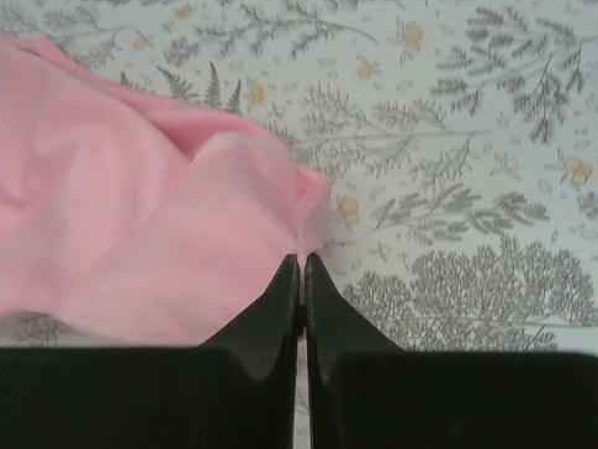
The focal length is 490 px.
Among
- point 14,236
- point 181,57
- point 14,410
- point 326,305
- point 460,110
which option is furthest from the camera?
point 181,57

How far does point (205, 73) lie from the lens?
1.163ft

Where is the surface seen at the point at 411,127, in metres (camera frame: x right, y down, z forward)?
(0.075, -0.064, 0.318)

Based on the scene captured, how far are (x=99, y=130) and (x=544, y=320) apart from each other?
1.013 feet

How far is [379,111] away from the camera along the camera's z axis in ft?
1.064

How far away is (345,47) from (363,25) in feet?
0.068

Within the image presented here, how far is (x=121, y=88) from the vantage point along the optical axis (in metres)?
0.351

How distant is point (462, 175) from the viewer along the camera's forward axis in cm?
30.6

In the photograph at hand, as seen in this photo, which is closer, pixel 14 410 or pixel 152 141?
pixel 14 410

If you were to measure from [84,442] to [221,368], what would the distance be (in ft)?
0.036

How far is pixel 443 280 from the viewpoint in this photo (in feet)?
0.971

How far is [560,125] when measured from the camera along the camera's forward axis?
30.1 cm

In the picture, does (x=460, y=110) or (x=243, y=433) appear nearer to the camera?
(x=243, y=433)

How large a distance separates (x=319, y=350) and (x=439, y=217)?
241 millimetres

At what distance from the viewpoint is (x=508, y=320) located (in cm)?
28.5

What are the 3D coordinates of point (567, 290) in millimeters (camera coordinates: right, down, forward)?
(158, 39, 282)

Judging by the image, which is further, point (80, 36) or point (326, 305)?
point (80, 36)

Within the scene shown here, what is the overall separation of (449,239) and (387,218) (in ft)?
0.132

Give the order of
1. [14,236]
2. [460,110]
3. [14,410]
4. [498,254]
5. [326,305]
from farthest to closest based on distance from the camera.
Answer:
[14,236], [460,110], [498,254], [326,305], [14,410]

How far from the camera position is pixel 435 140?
314 millimetres

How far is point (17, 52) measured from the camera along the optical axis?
0.368 metres

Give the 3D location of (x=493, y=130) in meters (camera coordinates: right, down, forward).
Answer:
(0.126, -0.061, 0.308)

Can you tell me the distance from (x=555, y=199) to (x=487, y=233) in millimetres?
47
